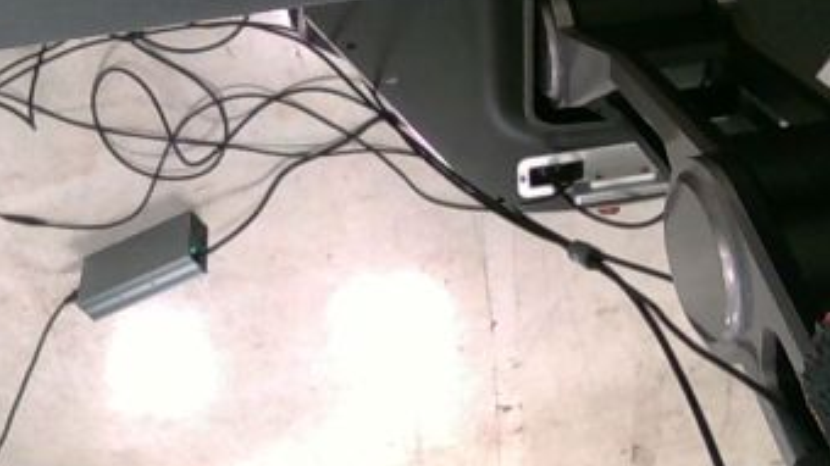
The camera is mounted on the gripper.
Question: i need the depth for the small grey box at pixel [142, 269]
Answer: Maybe 139.0 cm.

